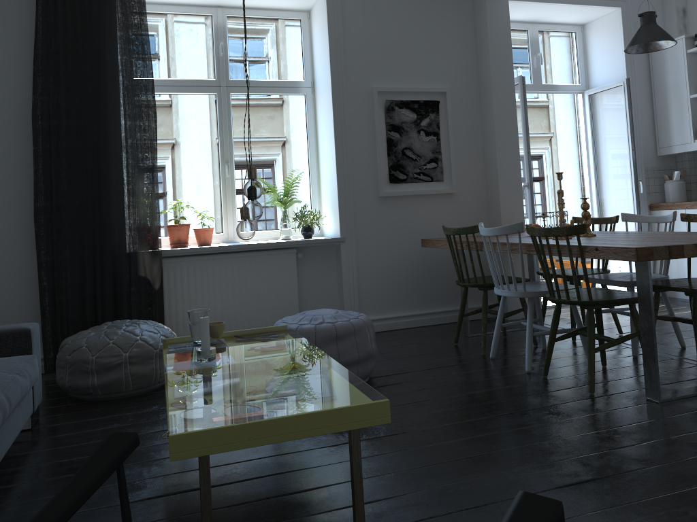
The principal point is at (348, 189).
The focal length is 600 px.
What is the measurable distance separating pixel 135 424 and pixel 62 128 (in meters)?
2.12

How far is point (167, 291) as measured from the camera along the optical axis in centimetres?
432

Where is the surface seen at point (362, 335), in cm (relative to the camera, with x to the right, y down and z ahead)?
(8, 80, 330)

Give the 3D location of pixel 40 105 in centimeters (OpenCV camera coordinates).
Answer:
(-205, -56, 400)

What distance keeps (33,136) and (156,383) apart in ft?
6.09

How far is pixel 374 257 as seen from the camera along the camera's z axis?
4797mm

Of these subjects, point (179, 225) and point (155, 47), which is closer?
point (179, 225)

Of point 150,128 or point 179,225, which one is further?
point 179,225

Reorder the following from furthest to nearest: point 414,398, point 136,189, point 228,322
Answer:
point 228,322, point 136,189, point 414,398

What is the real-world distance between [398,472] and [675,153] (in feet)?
15.1

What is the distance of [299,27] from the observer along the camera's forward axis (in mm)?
5232

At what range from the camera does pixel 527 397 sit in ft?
9.51

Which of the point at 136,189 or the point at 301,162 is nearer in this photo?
the point at 136,189

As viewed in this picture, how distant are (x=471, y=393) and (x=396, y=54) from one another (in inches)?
115

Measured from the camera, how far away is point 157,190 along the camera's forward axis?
4217mm

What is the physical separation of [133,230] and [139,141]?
0.62m

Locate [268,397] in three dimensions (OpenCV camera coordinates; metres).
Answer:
(-1.11, 2.88, 8.29)

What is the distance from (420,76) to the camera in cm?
502

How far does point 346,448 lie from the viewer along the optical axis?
7.90 feet

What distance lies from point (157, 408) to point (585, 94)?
198 inches

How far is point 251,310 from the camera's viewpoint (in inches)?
177

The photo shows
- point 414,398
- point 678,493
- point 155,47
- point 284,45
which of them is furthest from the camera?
point 284,45

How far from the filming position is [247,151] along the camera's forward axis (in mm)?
5024
